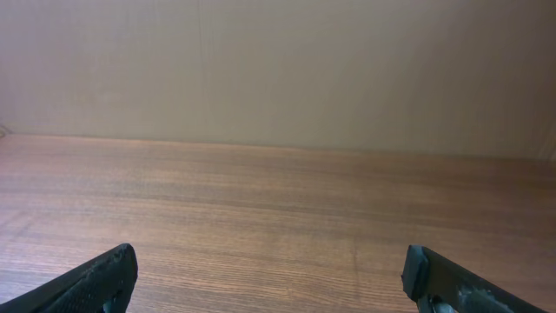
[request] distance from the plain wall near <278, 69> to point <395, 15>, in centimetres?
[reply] 23.1
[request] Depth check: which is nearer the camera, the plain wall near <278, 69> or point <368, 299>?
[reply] point <368, 299>
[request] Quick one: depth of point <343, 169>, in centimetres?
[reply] 53.8
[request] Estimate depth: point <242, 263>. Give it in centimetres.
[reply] 32.8
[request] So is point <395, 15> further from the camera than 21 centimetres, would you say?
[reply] yes
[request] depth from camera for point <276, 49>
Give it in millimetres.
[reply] 546
